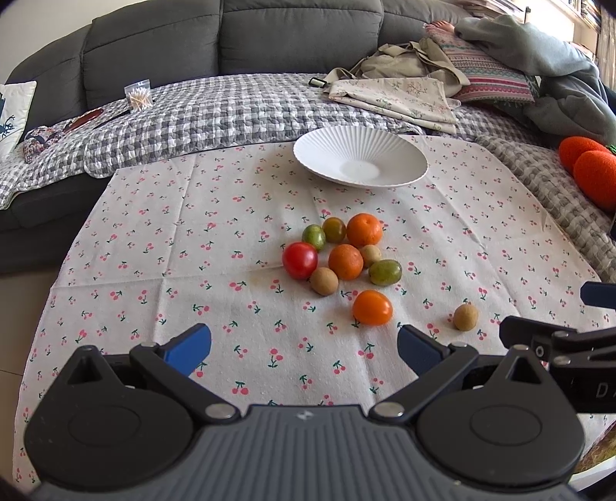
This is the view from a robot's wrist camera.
the orange tomato @ (373, 308) ↔ the tan fruit @ (323, 280) distance ... 2.2in
the orange tomato @ (373, 308) width estimate ... 1.5in
the red tomato @ (300, 258) measured width ... 1.4in
true width of the tan fruit @ (323, 280) ... 1.1in
the red tomato @ (300, 258)/the white ribbed plate farther from lens ... the white ribbed plate
